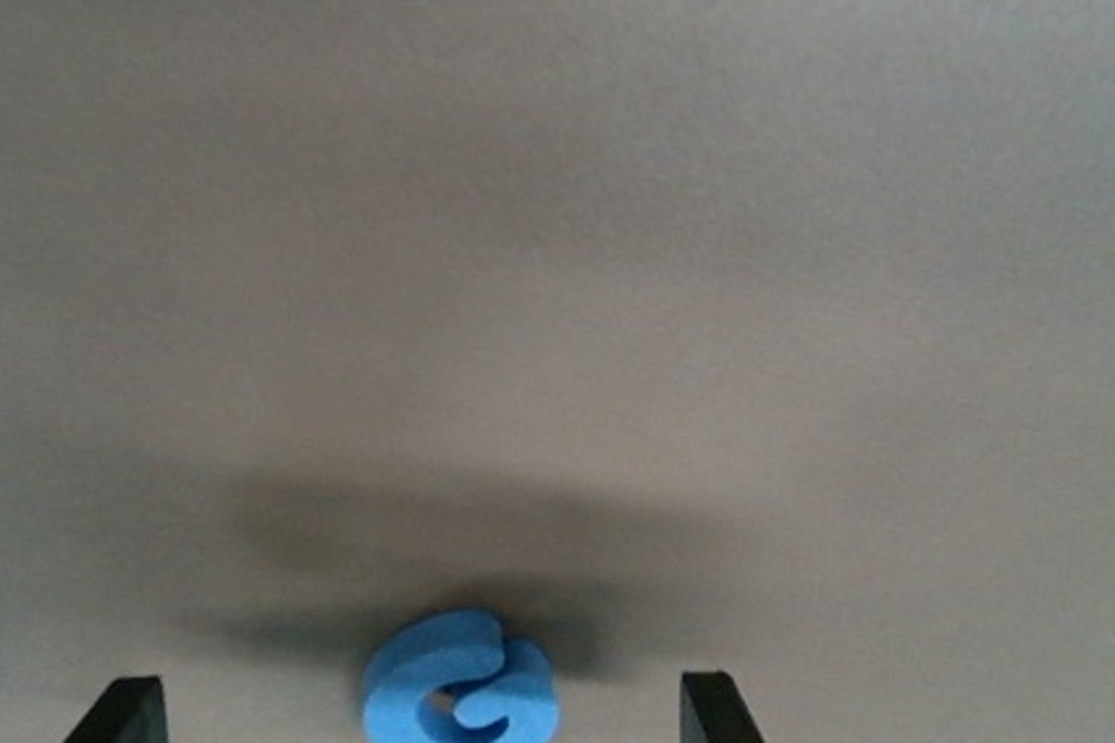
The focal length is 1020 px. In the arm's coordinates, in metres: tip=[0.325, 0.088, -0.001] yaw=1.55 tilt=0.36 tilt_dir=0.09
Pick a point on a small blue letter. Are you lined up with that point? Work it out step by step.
Small blue letter: at (457, 697)
Spot straight below the gripper: (424, 698)
Error right in the picture ≈ 0.005 m
Error up in the picture ≈ -0.002 m
Picture right, in the arm's axes = (cos(yaw), sin(yaw)) = (cos(1.55), sin(1.55)) = (0.021, 1.000)
Picture up, in the arm's axes = (-sin(yaw), cos(yaw)) = (-1.000, 0.021)
Move = error right × picture right + error up × picture up = 0.005 × (0.021, 1.000) + (-0.002) × (-1.000, 0.021) = (0.002, 0.005) m
Goal = tip + move = (0.325, 0.088) + (0.002, 0.005) = (0.327, 0.093) m
Length of the move = √(0.002² + 0.005²) = 0.005 m
Lined up (within 0.02 m)? 0.005 < 0.02, so yes
